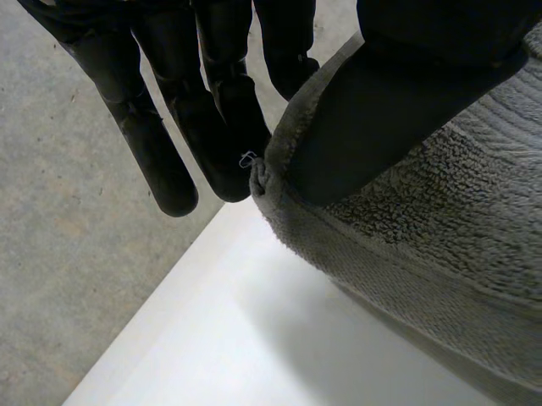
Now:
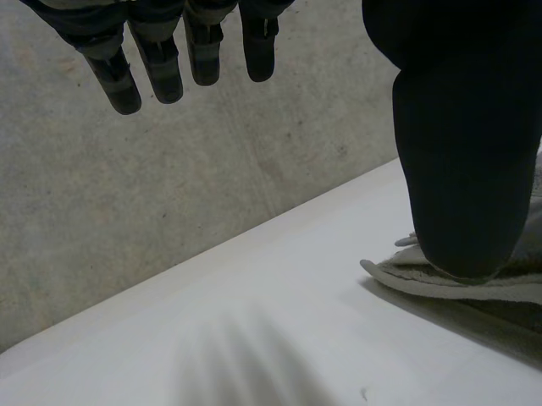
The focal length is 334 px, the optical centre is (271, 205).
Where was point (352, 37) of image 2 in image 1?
out of view
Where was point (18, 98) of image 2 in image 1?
out of view
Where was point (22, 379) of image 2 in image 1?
out of view
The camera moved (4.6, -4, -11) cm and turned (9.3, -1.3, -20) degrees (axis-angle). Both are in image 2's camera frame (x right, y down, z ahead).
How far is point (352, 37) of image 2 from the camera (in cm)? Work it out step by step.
In image 1: out of view, so can't triangulate
Depth ≈ 76.6 cm
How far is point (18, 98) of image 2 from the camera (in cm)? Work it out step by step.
In image 1: out of view, so can't triangulate
Depth ≈ 55.6 cm
